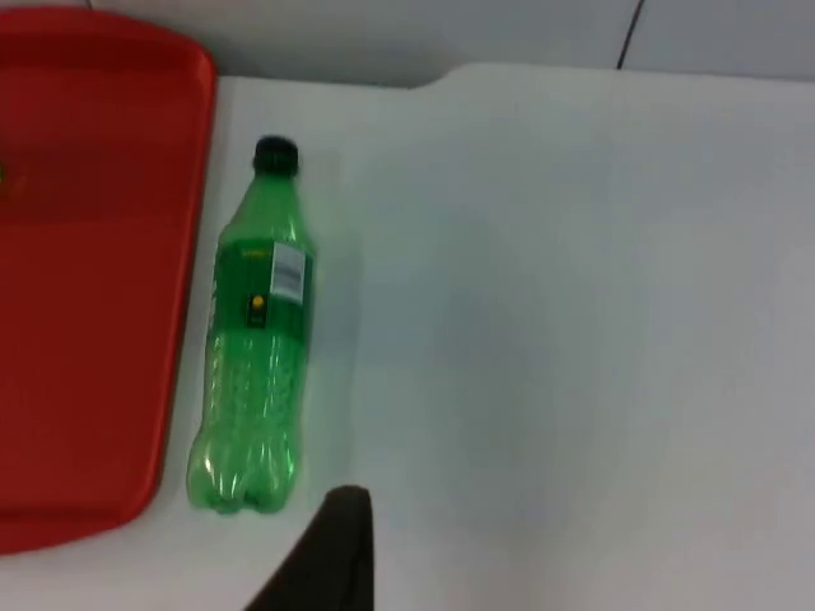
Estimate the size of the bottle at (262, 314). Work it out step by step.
True span: about 24.2 cm
Opposite edges: (237, 509), (286, 140)
Span in the image = sqrt((286 - 237)^2 + (509 - 140)^2) = 372 px
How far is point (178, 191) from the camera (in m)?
0.546
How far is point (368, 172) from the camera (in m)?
0.551
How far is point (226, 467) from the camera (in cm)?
43.2
